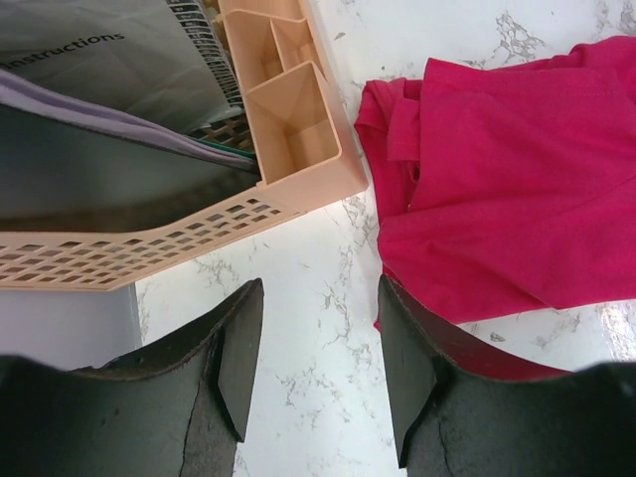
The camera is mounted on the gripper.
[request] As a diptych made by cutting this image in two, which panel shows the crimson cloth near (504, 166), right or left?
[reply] Right.
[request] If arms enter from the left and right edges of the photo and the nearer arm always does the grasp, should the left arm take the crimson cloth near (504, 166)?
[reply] No.
